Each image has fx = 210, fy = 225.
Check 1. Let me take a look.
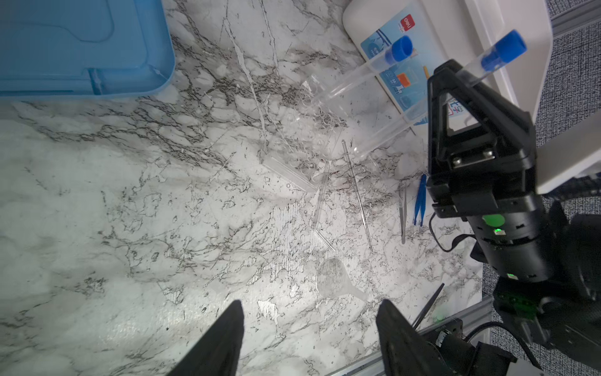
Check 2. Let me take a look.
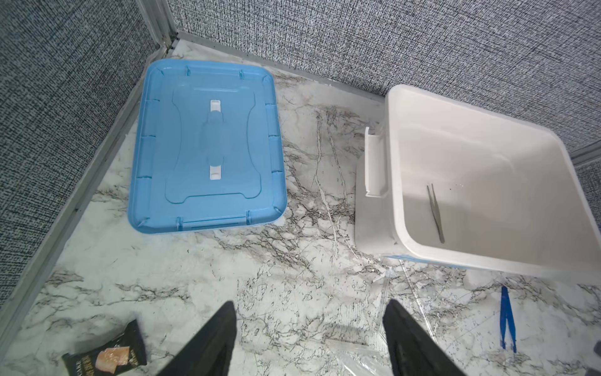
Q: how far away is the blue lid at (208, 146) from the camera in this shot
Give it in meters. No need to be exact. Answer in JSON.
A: {"answer_m": 0.39}
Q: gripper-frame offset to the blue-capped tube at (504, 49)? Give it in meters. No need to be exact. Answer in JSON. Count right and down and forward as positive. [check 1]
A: {"right_m": 0.13, "down_m": -0.11, "forward_m": 0.10}
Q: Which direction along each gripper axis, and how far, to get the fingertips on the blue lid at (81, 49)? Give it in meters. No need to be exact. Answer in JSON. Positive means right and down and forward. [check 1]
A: {"right_m": -0.20, "down_m": -0.11, "forward_m": 0.16}
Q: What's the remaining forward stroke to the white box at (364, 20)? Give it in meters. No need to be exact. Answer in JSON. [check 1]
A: {"answer_m": 0.33}
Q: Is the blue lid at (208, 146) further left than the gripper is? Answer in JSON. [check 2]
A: {"answer": true}
